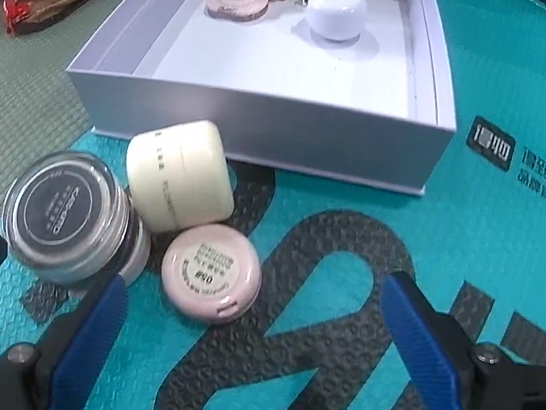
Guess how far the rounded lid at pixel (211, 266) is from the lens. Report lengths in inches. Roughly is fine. 7
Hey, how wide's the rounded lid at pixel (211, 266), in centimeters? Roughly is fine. 5
